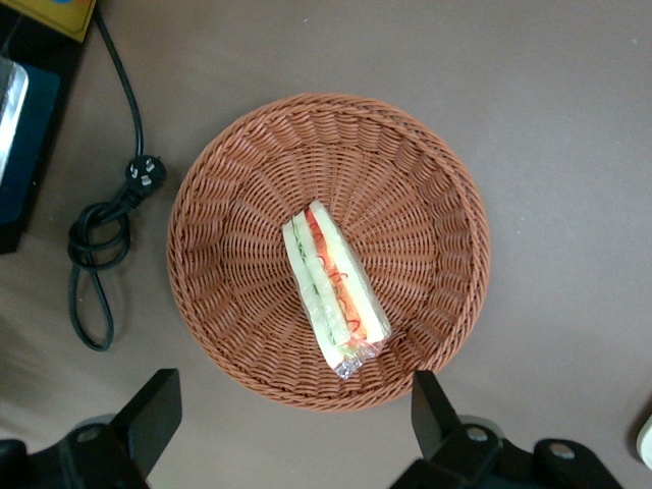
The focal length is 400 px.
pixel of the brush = not visible
additional distance the spot at pixel x=613, y=206 beyond the spot at pixel x=102, y=424 = 11 inches
the spot at pixel x=236, y=474 camera distance = 18 inches
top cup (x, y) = not in the image
basket in frame = yep
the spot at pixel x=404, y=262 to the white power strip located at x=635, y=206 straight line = not in frame
